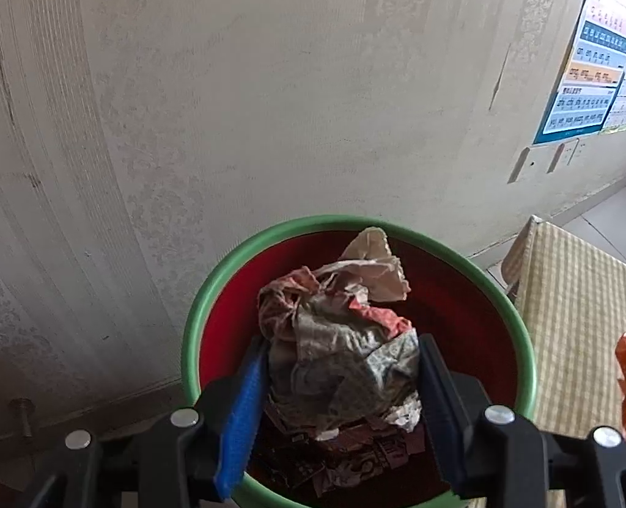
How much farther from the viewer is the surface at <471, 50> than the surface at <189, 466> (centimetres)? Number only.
33.6
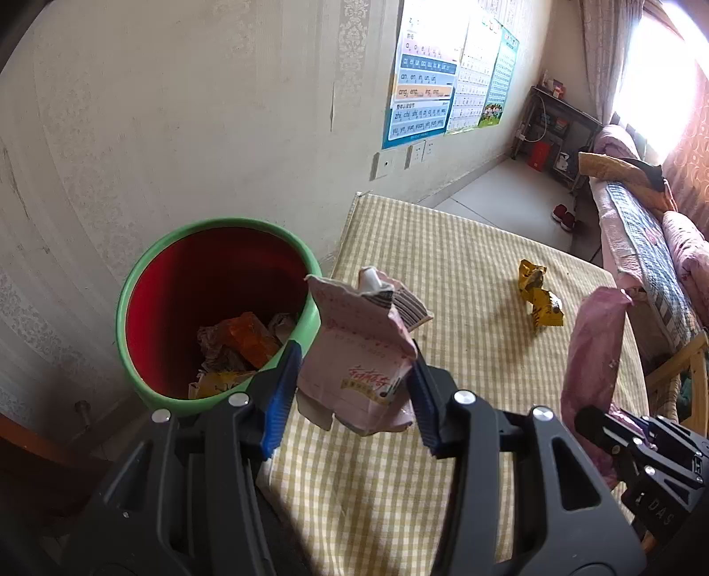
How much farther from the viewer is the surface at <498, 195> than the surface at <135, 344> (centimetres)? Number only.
119.7
